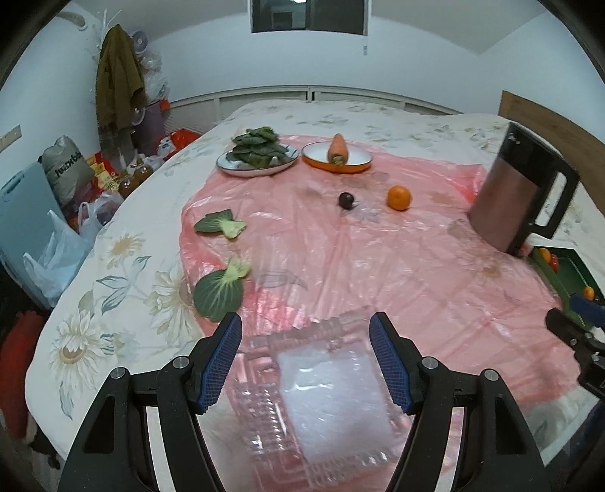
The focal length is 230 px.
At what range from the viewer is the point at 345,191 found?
411mm

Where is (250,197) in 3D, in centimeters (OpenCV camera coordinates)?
(-8.9, -9.7, 37.4)

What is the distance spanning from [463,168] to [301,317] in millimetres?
582

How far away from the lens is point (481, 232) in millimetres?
360

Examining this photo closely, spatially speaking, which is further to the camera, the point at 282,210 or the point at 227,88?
the point at 227,88

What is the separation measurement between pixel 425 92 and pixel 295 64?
1.143 m

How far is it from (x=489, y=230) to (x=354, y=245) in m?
0.295

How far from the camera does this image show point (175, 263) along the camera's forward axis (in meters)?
0.278

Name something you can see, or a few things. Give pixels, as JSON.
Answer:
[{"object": "clear glass tray", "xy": [321, 394]}]

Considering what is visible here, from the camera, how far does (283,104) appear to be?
106.6cm

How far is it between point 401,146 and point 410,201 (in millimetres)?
387

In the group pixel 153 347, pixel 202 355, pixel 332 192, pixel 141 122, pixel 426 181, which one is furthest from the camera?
pixel 141 122

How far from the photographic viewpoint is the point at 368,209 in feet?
1.226

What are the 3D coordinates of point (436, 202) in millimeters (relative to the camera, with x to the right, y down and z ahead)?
(268, -108, 405)

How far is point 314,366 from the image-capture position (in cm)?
19.9

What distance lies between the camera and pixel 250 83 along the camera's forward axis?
150.2 cm

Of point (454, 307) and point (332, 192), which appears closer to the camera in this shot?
point (454, 307)

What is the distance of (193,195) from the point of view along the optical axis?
382 millimetres
